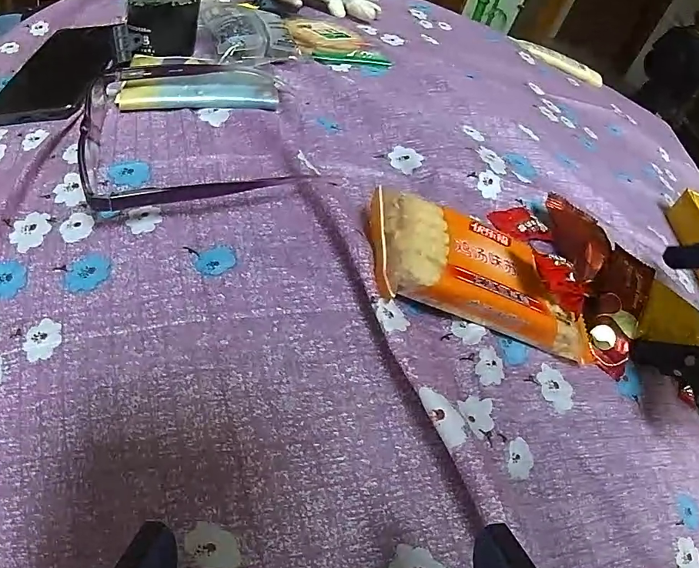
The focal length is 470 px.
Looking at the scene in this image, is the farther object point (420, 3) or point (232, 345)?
point (420, 3)

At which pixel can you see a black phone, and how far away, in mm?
(48,78), 274 mm

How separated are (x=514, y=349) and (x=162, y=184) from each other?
20.0cm

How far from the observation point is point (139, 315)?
183 mm

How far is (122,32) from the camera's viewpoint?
0.964 feet

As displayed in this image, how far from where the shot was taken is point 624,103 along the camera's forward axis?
62.3 centimetres

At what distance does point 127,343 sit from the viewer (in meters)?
0.174

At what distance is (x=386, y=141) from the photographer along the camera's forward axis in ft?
1.026

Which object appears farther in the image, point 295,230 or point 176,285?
point 295,230

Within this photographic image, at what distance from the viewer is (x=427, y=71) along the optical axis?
423mm

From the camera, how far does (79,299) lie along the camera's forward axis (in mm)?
181

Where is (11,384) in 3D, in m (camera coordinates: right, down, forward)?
(-0.133, 0.032, 0.148)

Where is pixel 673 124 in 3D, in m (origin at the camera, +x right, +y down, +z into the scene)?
(2.270, -1.301, 2.680)

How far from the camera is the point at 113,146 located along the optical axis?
249 mm

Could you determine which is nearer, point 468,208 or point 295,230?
point 295,230

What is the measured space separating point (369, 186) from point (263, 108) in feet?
0.319

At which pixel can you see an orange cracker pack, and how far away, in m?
(456, 271), 0.209 m

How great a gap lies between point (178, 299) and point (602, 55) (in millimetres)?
5251

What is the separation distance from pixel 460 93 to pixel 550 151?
0.313 ft
